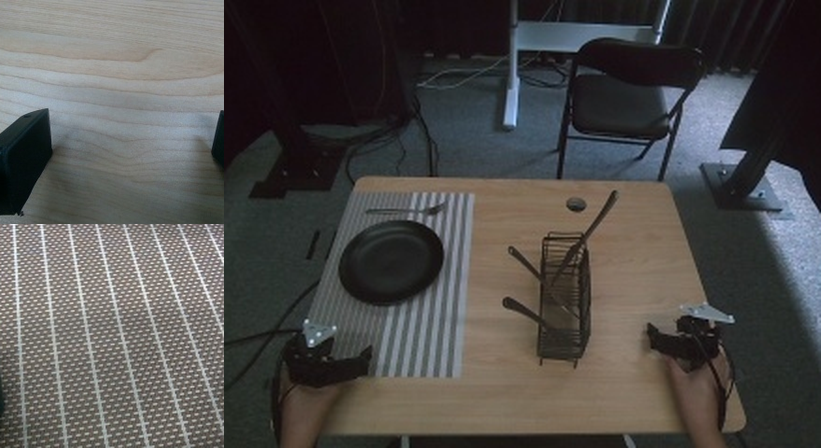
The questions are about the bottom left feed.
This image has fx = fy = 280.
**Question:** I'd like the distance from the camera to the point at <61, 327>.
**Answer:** 4.3 in.

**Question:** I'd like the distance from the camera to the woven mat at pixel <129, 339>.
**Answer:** 4.2 in.

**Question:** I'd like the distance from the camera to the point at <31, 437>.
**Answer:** 3.5 in.

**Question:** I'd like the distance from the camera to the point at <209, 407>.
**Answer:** 3.7 in.

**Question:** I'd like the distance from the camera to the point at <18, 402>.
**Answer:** 3.7 in.

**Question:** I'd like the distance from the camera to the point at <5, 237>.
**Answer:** 5.1 in.

